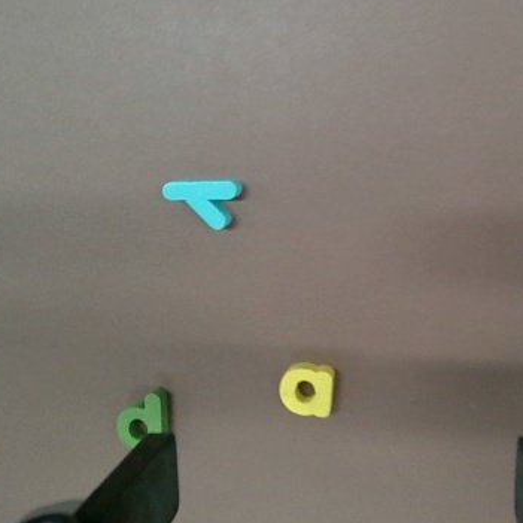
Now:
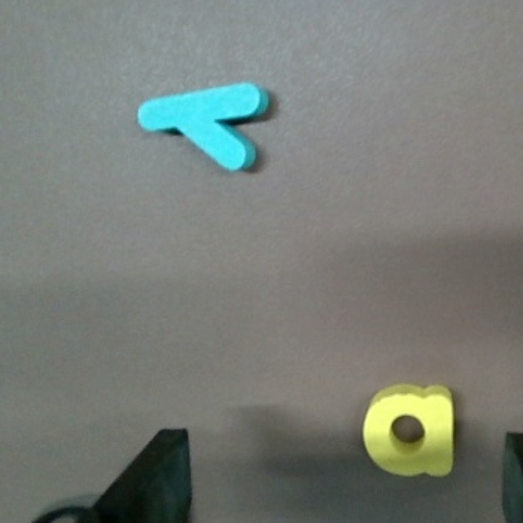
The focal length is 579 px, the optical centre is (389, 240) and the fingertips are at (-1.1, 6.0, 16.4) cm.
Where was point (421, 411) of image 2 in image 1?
[314, 379]
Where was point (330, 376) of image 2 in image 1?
[263, 353]
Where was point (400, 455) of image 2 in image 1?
[299, 403]
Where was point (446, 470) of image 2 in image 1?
[326, 414]
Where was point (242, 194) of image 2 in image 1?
[220, 242]
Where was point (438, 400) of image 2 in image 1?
[324, 375]
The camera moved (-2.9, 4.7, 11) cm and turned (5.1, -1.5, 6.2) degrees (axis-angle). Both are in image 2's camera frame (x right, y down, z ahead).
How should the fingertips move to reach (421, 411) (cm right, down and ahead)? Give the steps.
Match in image 1: (314, 379)
Lens distortion: small
Without the rotation = (314, 379) rotated by (-5.1, 1.5, -6.2) degrees = (346, 441)
Parallax in x = 346 - 421 = -75 px
Pixels from centre = 346 - 389 = -43 px
Depth = (focal length * move right - pixels from centre * move ahead) / parallax = (579 * (-2.9) - (-43) * 11) / (-75) = (-1679.1 - (-473)) / (-75) = -1206.1 / (-75) = 16.1 cm
Right of the camera = (x - centre x) * depth / focal length = (421 - 389) * 16.1 / 579 = 0.9 cm
Down from the camera = (y - centre y) * depth / focal length = (411 - 240) * 16.1 / 579 = 4.8 cm
Offset = (right, down, depth) - fingertips = (0.9, 4.8, 16.1) - (-1.1, 6.0, 16.4) = (2.0, -1.2, -0.3) cm
Would closing now pinch that exact spot? maybe
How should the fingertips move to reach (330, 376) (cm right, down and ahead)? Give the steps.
Match in image 1: (263, 353)
Lens distortion: small
Without the rotation = (263, 353) rotated by (-5.1, 1.5, -6.2) degrees = (292, 419)
Parallax in y = 419 - 376 = 43 px
Pixels from centre = 419 - 240 = 179 px
Depth = (focal length * move down - pixels from centre * move ahead) / parallax = (579 * 4.7 - 179 * 11) / 43 = (2721.3 - 1969) / 43 = 752.3 / 43 = 17.5 cm
Right of the camera = (x - centre x) * depth / focal length = (330 - 389) * 17.5 / 579 = -1.8 cm
Down from the camera = (y - centre y) * depth / focal length = (376 - 240) * 17.5 / 579 = 4.1 cm
Offset = (right, down, depth) - fingertips = (-1.8, 4.1, 17.5) - (-1.1, 6.0, 16.4) = (-0.7, -1.9, 1.1) cm
Would closing now pinch that exact spot? maybe
